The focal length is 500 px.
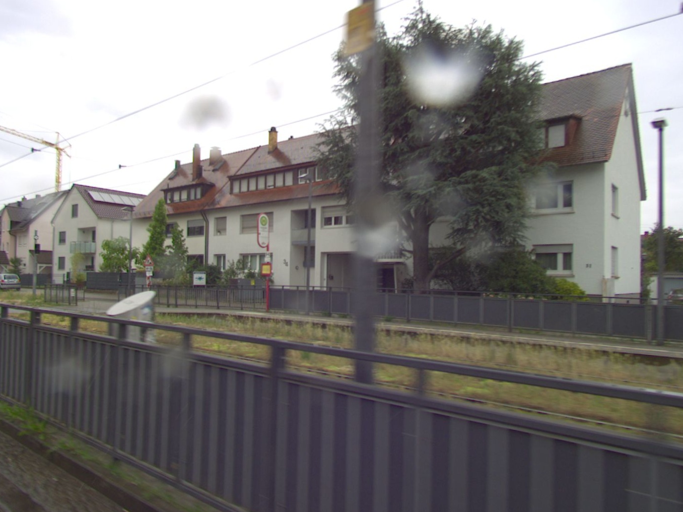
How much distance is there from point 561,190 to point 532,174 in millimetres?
3587

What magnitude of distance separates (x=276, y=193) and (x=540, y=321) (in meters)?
23.9

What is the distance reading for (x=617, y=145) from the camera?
24.5 metres

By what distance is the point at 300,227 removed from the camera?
3328cm

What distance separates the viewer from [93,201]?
2010 inches

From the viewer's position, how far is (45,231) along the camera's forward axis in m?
59.3

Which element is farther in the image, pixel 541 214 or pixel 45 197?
pixel 45 197

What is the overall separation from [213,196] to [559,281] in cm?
2609

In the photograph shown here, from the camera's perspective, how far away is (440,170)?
19.8 m

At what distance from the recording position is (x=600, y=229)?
2199 centimetres

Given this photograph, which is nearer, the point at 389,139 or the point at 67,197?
the point at 389,139

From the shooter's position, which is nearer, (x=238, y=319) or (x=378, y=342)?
(x=378, y=342)

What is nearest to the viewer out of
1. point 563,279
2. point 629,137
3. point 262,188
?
point 563,279

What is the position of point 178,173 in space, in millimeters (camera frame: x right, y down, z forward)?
(-15955, -7794, 47268)

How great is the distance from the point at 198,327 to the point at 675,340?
11438 millimetres

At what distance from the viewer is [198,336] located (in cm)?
1174

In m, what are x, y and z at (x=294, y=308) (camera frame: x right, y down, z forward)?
(-1.65, 1.77, 16.99)

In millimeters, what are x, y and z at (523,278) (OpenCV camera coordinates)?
(7490, 926, 21230)

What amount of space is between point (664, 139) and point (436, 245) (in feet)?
51.8

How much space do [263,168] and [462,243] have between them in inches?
831

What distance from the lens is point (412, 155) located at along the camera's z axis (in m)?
19.5

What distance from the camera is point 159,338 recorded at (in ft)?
37.5

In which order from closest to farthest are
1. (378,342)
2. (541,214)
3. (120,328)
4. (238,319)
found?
(378,342), (120,328), (238,319), (541,214)
